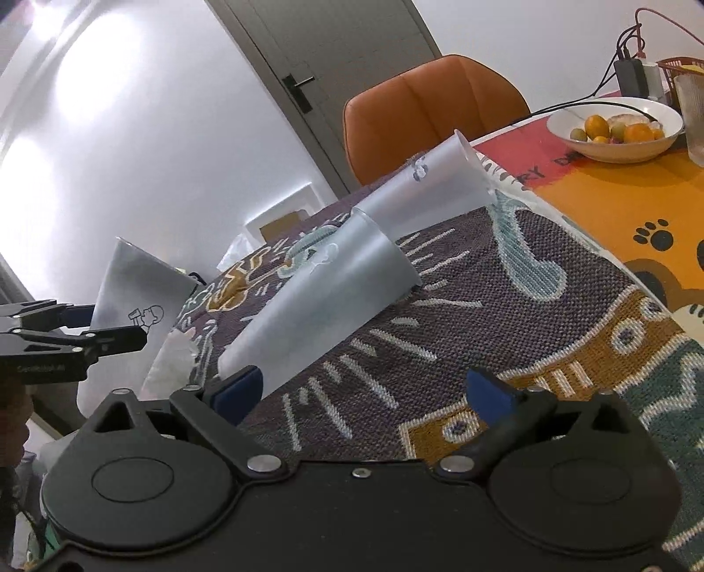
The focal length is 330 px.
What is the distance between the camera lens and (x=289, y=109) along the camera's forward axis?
1473 mm

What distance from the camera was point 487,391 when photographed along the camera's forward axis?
10.9 cm

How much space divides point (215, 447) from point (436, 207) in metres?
0.310

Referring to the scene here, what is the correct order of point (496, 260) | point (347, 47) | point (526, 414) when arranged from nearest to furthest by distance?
point (526, 414) → point (496, 260) → point (347, 47)

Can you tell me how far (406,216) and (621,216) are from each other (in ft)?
0.738

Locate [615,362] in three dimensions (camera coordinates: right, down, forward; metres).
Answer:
(0.144, 0.040, 0.142)

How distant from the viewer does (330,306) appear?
10.33 inches

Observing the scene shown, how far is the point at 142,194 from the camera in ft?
5.179

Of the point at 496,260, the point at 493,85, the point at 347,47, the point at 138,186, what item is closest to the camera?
the point at 496,260

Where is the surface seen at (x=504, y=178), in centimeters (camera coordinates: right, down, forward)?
(16.5, -13.0, 33.8)

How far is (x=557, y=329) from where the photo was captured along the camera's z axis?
0.185 meters

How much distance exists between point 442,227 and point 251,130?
5.095 feet

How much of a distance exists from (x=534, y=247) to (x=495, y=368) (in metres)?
0.103

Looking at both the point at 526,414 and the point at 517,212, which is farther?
the point at 517,212

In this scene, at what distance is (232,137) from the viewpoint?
1513mm

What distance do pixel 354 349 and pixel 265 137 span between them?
5.289ft

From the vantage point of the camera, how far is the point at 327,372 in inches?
10.55

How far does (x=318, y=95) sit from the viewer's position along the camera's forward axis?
1.450m

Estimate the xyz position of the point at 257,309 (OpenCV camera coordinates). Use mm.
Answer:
(-138, 24, 419)

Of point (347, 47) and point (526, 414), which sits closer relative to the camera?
point (526, 414)

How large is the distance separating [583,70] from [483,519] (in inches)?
39.87

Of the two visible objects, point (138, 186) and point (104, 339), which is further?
point (138, 186)

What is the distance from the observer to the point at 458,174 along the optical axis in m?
0.285
